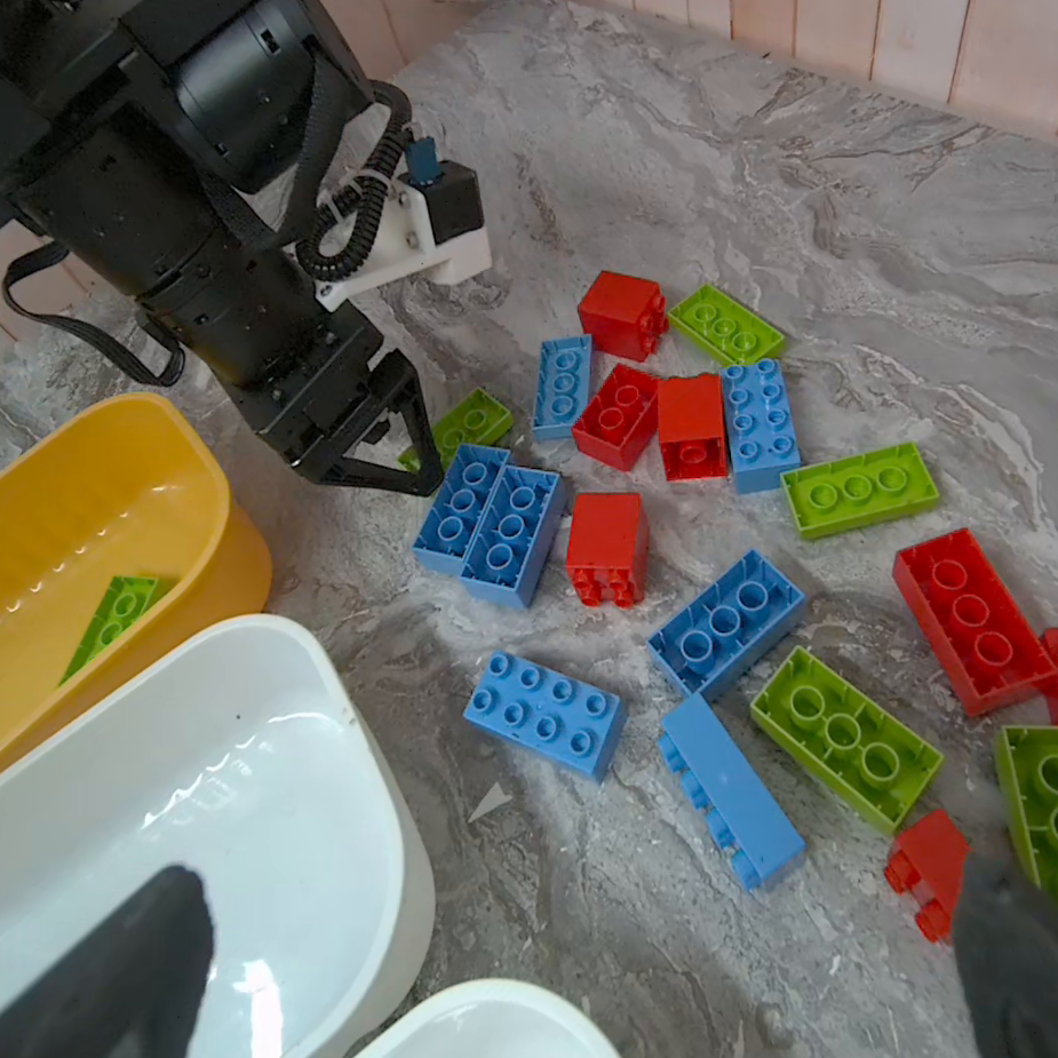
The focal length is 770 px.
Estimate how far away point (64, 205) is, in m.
0.263
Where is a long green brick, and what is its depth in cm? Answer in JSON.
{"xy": [874, 488], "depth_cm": 36.3}
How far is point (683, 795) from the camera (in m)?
0.315
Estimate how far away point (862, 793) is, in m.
0.291
